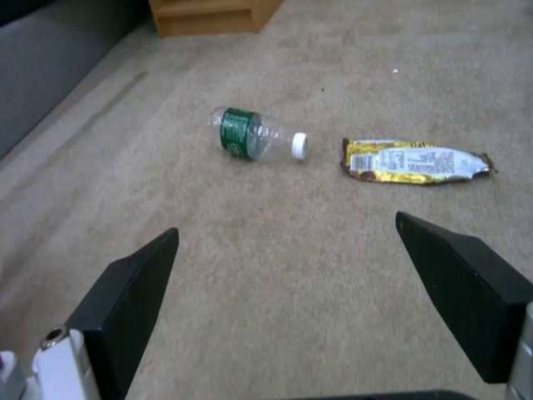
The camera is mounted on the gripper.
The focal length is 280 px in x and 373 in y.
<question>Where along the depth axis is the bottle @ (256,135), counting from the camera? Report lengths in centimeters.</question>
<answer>45.1</answer>
